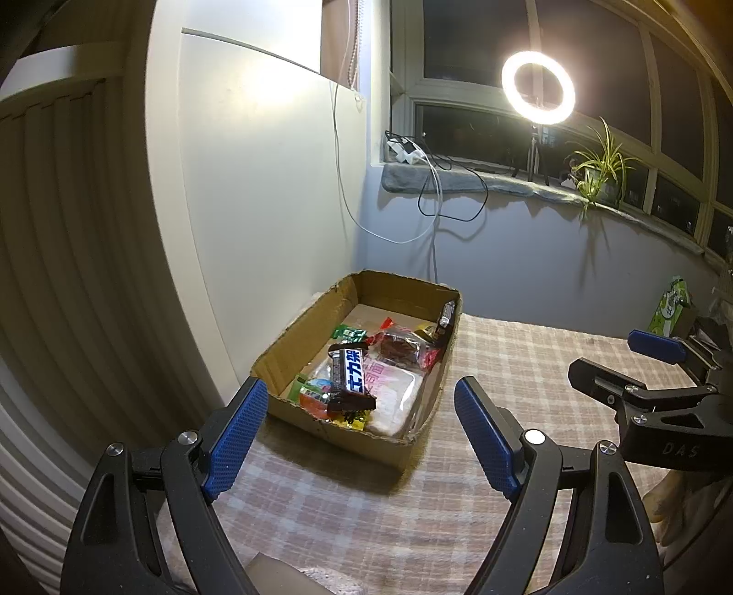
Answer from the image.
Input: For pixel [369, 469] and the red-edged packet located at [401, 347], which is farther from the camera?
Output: red-edged packet located at [401, 347]
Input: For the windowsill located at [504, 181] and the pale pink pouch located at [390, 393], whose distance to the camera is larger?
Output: windowsill
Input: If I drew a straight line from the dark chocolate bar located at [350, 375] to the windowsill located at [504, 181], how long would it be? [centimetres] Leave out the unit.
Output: 68.3
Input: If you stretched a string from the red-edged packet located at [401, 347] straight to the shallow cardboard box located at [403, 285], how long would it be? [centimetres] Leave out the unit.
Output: 15.0
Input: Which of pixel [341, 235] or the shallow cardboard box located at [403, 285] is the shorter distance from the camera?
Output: shallow cardboard box located at [403, 285]
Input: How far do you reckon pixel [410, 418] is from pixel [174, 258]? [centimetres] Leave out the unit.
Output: 25.0
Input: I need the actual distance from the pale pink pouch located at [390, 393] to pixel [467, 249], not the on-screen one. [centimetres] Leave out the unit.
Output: 62.9
